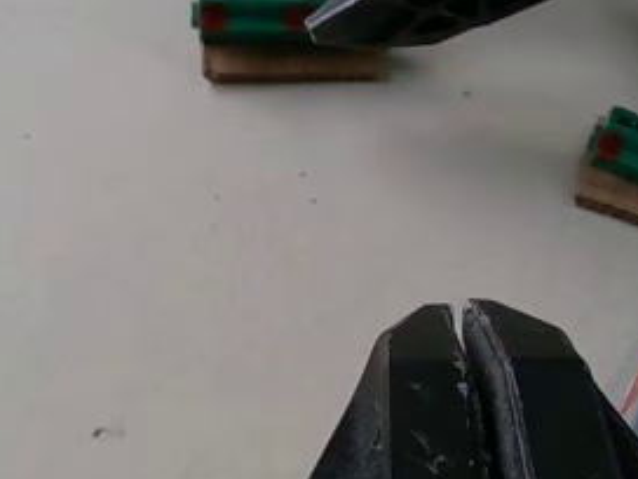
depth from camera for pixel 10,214 20.1 cm
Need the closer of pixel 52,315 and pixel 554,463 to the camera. pixel 554,463
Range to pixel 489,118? 23.6 cm
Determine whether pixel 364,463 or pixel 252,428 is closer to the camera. pixel 364,463
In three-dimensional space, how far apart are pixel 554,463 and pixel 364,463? 1.4 cm
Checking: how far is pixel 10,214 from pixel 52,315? 2.9 cm
